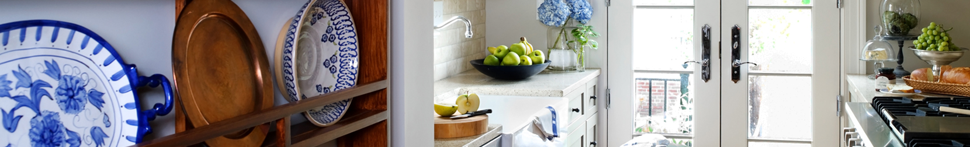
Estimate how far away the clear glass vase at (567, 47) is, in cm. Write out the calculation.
Edge pixels: (563, 27), (563, 72)
Physical size ≈ 22.0 cm
Size in the image = 72 - 27 = 45 px
Focal length ≈ 700 px
Distance = focal length × physical size / size in the image = 700 × 22.0 / 45 = 342.2 cm
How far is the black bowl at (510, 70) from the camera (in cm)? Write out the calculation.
Edge pixels: (469, 62), (551, 63)
Physical size ≈ 34.8 cm
Size in the image = √((551 - 469)² + (63 - 62)²) = 82 px
Distance = focal length × physical size / size in the image = 700 × 34.8 / 82 = 297.1 cm
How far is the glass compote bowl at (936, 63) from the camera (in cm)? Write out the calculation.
Edge pixels: (910, 48), (969, 50)
Physical size ≈ 24.4 cm
Size in the image = √((969 - 910)² + (50 - 48)²) = 59 px
Distance = focal length × physical size / size in the image = 700 × 24.4 / 59 = 289.5 cm
